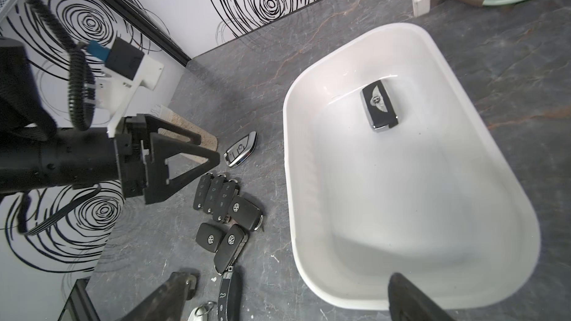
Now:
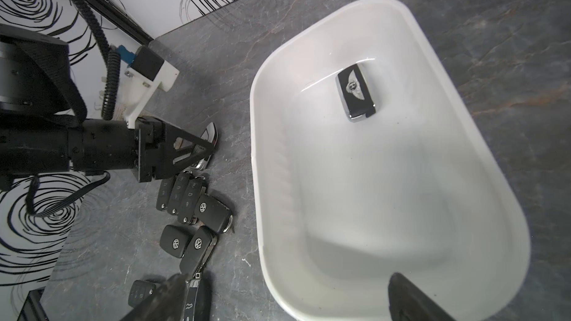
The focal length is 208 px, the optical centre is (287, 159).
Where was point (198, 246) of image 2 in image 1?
[231, 242]
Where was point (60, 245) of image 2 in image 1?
[105, 239]
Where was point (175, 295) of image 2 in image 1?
on the gripper
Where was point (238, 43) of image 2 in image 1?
[269, 62]
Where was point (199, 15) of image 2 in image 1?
[232, 37]
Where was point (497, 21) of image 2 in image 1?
[516, 40]
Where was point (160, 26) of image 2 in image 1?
[198, 47]
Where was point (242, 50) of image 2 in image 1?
[272, 68]
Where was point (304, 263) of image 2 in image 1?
[329, 260]
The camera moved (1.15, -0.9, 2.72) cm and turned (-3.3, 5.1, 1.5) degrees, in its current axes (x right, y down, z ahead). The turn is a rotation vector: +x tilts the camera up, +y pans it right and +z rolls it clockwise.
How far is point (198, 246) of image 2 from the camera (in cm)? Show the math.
Match in image 1: (231, 242)
Lens distortion: small, but non-square pixels can throw off triangulation
Depth by eye ≈ 27.2 cm
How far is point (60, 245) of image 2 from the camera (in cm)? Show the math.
Match in image 1: (105, 239)
Lens distortion: small, but non-square pixels can throw off triangulation
Depth by eye ≈ 56.3 cm
